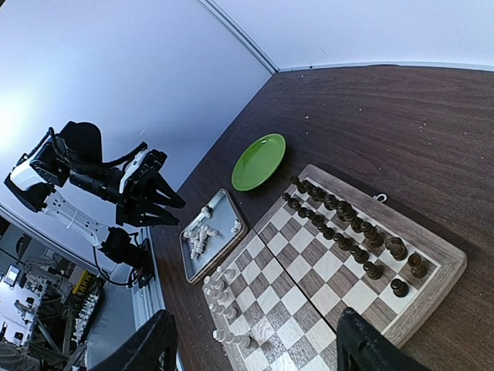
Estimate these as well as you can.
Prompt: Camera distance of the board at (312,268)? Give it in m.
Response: 0.306 m.

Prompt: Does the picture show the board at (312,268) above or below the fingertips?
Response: Above.

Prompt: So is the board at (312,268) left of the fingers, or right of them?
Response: Right.

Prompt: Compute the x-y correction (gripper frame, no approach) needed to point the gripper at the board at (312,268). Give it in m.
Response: Right by 0.074 m / down by 0.131 m.

